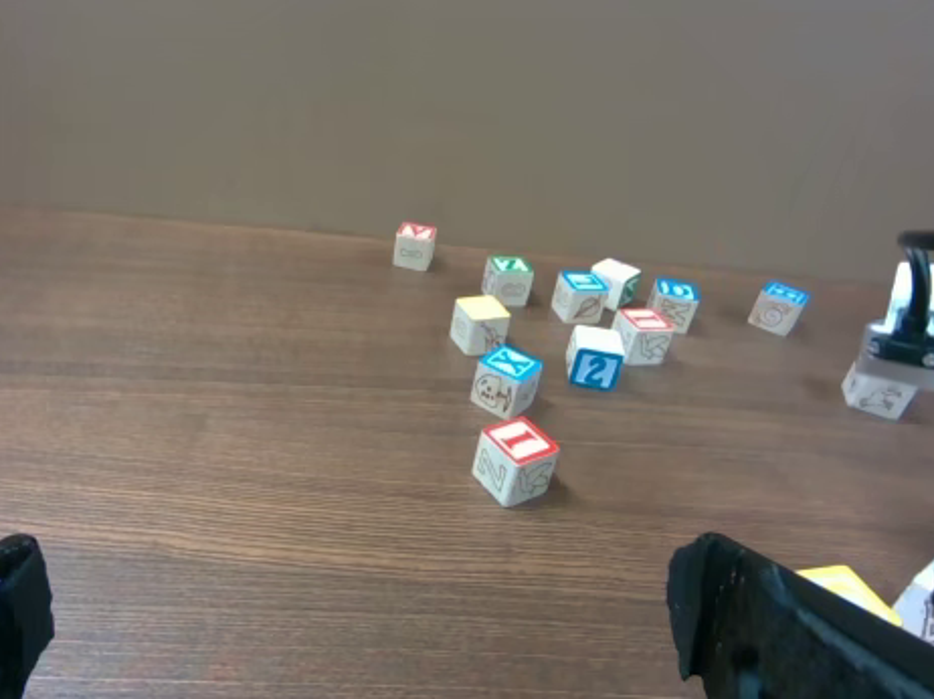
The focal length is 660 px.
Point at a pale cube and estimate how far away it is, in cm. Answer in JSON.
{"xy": [516, 457], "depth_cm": 32.4}
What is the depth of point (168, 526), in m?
0.306
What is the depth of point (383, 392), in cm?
41.1
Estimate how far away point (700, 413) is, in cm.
42.5
